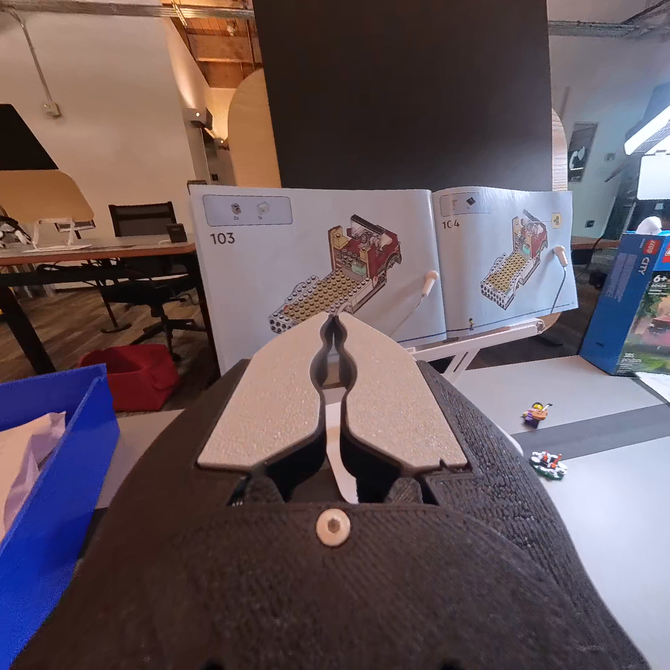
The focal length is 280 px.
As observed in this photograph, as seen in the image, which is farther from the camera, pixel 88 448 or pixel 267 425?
pixel 88 448

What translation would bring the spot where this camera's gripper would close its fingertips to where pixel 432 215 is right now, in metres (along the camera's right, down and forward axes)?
(0.082, -0.091, 0.093)

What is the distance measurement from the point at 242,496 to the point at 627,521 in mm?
383

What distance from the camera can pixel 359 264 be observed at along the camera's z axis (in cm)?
21.8

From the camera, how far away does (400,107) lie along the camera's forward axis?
0.743ft

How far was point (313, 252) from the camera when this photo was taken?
0.20 m

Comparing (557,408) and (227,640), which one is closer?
(227,640)

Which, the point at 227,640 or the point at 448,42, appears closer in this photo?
the point at 227,640

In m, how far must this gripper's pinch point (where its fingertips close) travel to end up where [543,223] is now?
0.28

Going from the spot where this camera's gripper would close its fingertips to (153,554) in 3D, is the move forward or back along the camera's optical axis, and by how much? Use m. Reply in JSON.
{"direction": "back", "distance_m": 0.098}

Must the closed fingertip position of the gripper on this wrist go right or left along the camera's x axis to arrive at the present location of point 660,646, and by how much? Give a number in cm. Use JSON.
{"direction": "right", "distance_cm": 21.9}

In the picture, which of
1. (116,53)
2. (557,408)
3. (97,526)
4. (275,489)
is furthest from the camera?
(116,53)

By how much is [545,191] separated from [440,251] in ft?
0.50

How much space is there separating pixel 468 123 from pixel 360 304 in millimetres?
193

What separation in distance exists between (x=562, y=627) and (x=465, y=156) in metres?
0.30

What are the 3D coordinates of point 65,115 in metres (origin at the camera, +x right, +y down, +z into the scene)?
(-3.106, -2.531, 3.239)

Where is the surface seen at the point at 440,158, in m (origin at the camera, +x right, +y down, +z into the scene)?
(0.091, -0.152, 0.242)

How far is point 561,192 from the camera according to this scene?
0.30 m

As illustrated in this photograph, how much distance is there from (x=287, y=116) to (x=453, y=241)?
16.1 cm

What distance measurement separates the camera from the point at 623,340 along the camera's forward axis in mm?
449

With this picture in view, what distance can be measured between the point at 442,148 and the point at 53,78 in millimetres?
5066

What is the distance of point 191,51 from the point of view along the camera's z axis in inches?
176.37

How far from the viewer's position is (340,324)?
11.6 centimetres

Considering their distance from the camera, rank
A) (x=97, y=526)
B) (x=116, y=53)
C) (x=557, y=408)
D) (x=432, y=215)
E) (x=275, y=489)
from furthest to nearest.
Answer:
(x=116, y=53), (x=557, y=408), (x=97, y=526), (x=432, y=215), (x=275, y=489)

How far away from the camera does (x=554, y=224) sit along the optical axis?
29.8cm

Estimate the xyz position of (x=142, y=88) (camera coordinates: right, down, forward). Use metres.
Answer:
(-2.235, -2.863, 3.264)

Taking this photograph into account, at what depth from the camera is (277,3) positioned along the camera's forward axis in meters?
0.19
